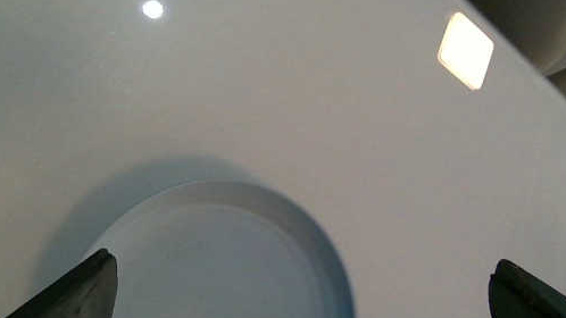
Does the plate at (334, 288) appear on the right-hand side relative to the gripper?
yes
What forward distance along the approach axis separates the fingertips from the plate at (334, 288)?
Around 157 millimetres to go.
